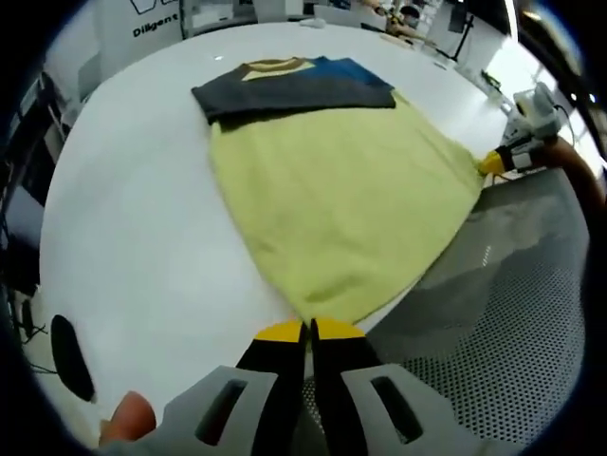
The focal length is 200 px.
Question: Compute the depth of point [285, 312] in camera coordinates.
Answer: 135 mm

Question: Which is closest to the camera between point [350, 135] and point [254, 239]?
Answer: point [254, 239]

Question: Tell me how far into the scene point [163, 361] sits, measured from the camera.
Answer: 101 mm

Question: In this picture, how far from the camera is point [336, 216]?
Answer: 173 mm

Question: what's the real distance point [205, 240] to point [254, 239]
Answer: 42 mm

Question: Distance between point [163, 361] and point [350, 135] please
Answer: 299 mm

Question: Depth reading at point [205, 240]?
Answer: 149 mm

